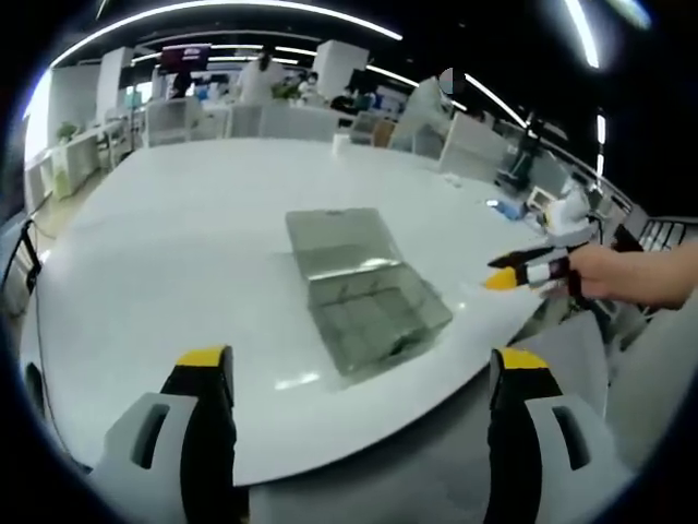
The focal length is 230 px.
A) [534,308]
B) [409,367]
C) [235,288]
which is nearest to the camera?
[409,367]

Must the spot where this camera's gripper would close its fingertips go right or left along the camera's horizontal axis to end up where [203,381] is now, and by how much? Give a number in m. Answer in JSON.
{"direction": "left", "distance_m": 0.057}

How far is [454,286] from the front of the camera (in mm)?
415

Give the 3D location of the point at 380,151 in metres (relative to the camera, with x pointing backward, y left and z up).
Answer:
(-1.239, -0.126, 0.583)

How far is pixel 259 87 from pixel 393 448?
8.778 feet

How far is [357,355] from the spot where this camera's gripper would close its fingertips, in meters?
0.156

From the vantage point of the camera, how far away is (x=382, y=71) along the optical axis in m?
3.896

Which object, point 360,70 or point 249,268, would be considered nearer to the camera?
point 249,268

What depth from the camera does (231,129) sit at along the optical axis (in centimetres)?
134.6

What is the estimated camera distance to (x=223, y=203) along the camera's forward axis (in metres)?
0.451

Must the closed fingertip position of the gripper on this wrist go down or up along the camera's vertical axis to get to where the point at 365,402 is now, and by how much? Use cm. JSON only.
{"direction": "down", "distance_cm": 11.4}

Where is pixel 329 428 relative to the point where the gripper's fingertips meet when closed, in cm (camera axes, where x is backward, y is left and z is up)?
(-6.0, 2.6, -12.7)

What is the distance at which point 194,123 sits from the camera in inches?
60.80

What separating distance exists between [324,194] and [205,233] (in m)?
0.322

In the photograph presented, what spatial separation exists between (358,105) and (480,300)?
3.990m

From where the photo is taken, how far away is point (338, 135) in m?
0.947

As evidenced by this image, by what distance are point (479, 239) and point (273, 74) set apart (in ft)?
8.050

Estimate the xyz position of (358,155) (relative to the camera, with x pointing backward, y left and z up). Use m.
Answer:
(-1.023, -0.001, 0.456)

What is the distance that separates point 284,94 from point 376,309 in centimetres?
322.4

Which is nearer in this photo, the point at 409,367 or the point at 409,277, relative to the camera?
the point at 409,367

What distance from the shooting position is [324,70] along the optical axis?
3.720 meters

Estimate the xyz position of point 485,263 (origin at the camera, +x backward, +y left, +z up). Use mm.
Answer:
(-516, -319, -27)

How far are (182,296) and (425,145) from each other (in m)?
1.684

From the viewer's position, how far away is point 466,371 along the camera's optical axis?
0.882 ft

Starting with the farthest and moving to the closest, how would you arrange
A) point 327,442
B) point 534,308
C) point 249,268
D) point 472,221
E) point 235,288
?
point 472,221 > point 534,308 > point 249,268 > point 235,288 > point 327,442

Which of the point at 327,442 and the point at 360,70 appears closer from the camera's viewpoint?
the point at 327,442

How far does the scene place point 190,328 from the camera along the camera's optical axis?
0.728 ft
